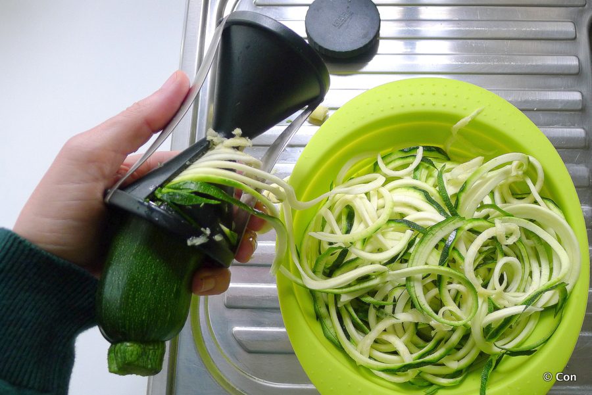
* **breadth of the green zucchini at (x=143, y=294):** 52mm
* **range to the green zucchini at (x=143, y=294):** 369mm
